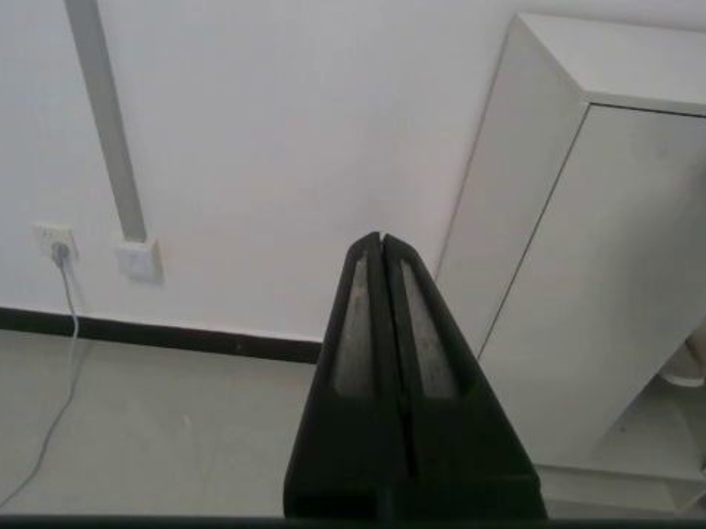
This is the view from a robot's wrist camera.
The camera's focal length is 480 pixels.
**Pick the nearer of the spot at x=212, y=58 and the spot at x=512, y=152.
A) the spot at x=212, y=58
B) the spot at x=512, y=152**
B

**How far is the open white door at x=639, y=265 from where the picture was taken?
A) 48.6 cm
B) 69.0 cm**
A

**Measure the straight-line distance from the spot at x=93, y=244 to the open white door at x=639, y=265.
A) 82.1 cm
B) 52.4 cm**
A

